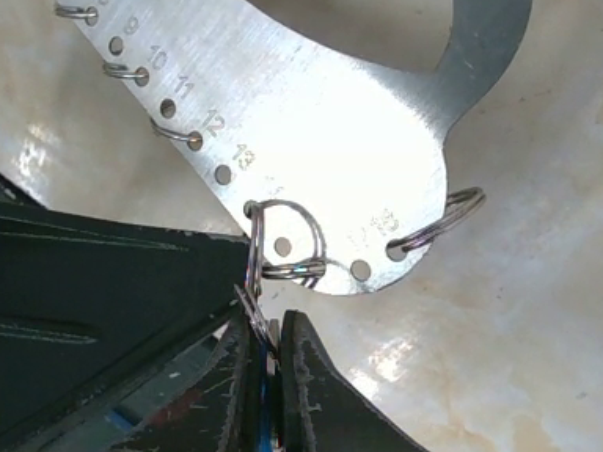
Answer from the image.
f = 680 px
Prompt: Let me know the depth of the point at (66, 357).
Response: Roughly 137 mm.

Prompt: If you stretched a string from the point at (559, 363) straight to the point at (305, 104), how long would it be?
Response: Roughly 102 mm.

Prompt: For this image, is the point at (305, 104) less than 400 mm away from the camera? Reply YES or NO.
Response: YES.

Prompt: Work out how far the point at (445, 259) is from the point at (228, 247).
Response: Roughly 68 mm.

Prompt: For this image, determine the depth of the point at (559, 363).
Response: Roughly 187 mm.

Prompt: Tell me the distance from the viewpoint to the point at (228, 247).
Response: Roughly 143 mm.

